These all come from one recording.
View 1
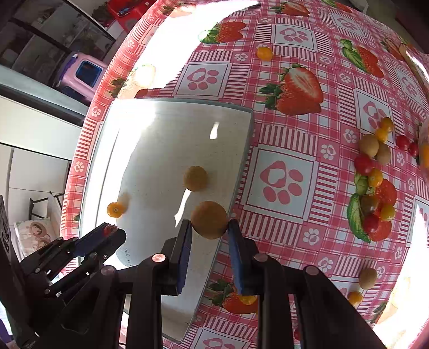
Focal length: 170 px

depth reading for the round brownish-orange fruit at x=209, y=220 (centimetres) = 11.4
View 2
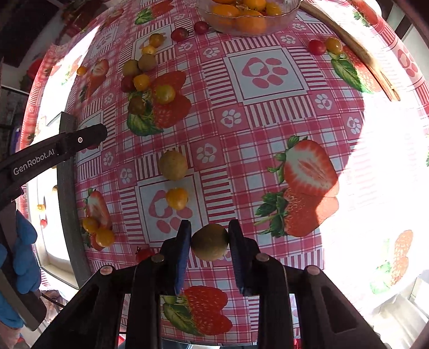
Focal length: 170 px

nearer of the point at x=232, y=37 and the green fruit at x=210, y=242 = green fruit at x=210, y=242
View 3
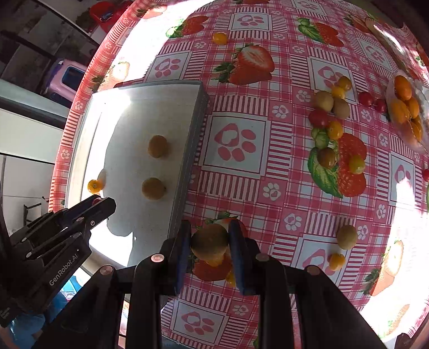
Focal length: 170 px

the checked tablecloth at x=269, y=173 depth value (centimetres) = 17.9
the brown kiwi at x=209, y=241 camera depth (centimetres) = 10.8
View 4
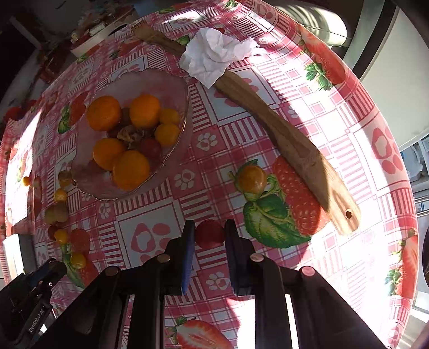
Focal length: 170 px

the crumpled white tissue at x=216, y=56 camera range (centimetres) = 15.8
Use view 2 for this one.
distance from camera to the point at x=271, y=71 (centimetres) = 15.2
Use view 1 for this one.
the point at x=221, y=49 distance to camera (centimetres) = 22.1
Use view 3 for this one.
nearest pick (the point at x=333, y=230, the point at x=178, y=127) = point at x=333, y=230
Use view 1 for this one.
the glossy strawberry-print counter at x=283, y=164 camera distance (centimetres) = 17.4
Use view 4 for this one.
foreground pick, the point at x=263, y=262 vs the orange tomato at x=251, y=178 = point at x=263, y=262
